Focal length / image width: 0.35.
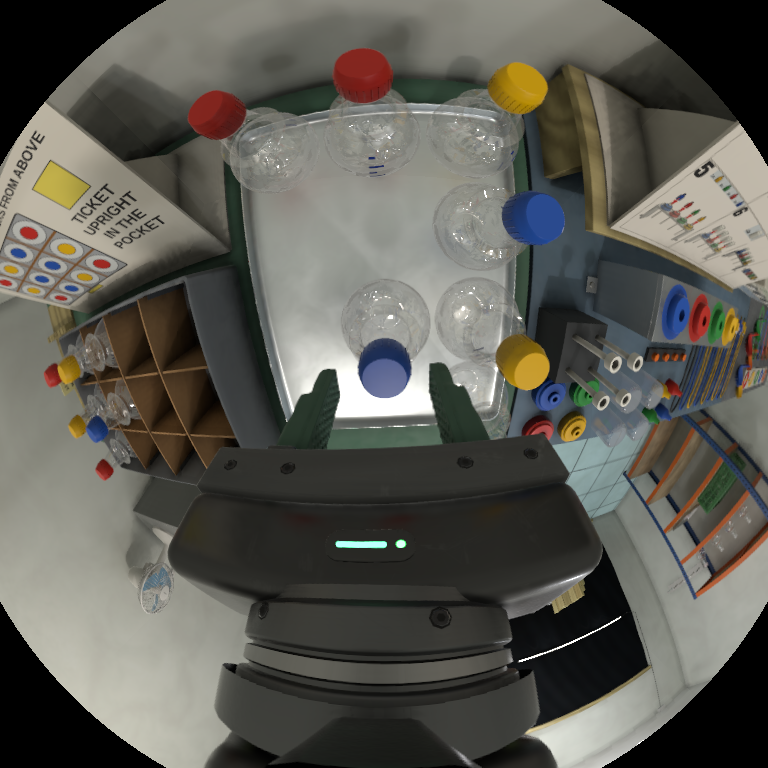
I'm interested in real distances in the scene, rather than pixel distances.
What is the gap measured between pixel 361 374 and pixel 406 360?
3.0 cm

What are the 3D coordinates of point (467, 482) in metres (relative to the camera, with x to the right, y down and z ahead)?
(0.021, 0.025, 0.063)

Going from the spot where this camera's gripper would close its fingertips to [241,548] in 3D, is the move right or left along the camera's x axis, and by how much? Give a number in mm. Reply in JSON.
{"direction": "left", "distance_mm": 32}

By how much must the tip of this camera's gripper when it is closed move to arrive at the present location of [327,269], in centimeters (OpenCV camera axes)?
(-6.6, -13.3, 12.6)

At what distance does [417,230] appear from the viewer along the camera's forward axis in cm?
26.6

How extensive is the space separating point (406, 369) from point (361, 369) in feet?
0.092

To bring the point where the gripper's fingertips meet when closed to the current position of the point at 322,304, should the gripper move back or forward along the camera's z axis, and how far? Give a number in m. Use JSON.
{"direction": "forward", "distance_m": 0.147}

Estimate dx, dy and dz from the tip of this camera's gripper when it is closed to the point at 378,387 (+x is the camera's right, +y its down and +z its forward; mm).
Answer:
(-3, 5, 5)

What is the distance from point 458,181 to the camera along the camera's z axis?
0.234 meters

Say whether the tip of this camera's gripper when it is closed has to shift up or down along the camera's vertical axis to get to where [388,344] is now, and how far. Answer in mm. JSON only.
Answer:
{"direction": "up", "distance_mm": 23}

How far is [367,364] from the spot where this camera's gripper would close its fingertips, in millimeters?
14

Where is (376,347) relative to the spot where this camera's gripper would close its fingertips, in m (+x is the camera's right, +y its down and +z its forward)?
(-0.004, -0.021, 0.004)

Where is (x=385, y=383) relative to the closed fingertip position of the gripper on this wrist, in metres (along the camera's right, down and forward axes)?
(0.001, 0.002, 0.004)

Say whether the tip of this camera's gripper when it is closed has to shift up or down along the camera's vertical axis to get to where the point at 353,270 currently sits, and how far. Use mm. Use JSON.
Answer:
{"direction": "up", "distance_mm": 130}

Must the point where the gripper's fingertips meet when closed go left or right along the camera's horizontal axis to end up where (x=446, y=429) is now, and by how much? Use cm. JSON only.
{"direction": "right", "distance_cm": 2.7}

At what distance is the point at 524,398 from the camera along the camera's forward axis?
1.240 ft

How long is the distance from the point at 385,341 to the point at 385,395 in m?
0.036

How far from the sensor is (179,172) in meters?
0.205

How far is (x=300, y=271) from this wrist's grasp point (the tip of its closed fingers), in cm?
20.9

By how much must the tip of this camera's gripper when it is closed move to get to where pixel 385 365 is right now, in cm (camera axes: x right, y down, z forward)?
(0.1, -0.9, -0.2)
